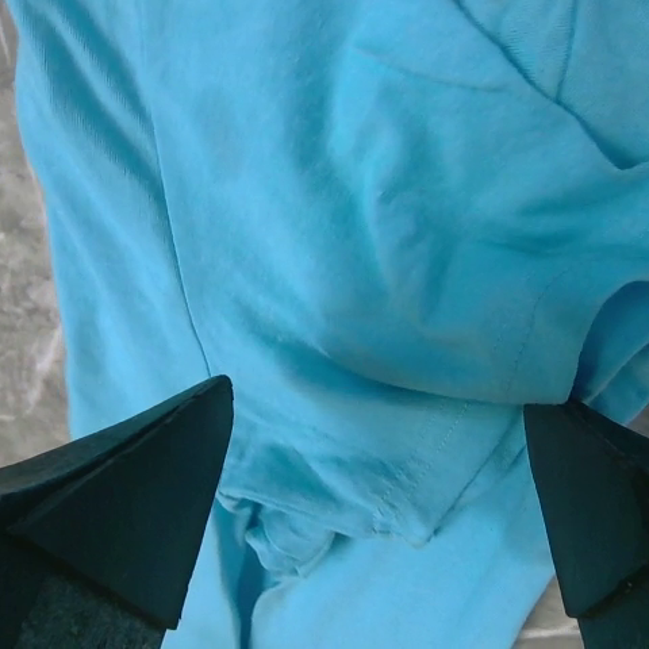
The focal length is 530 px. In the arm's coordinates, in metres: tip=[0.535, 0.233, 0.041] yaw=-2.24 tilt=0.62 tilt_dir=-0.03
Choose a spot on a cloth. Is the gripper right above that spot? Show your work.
Cloth: at (418, 219)
Going straight down, the gripper lands at: (386, 376)
Gap right in the picture ≈ 0.008 m
Gap up in the picture ≈ 0.046 m
Picture right, in the arm's axes = (cos(yaw), sin(yaw)) = (cos(-2.24), sin(-2.24)) = (-0.620, -0.784)
Picture up, in the arm's axes = (-sin(yaw), cos(yaw)) = (0.784, -0.620)
Move = gap right × picture right + gap up × picture up = 0.008 × (-0.620, -0.784) + 0.046 × (0.784, -0.620) = (0.031, -0.035) m
Goal = tip + move = (0.535, 0.233) + (0.031, -0.035) = (0.566, 0.198) m
Length of the move = √(0.031² + (-0.035)²) = 0.047 m
Lined up (within 0.02 m)? 0.047 ≥ 0.02, so no
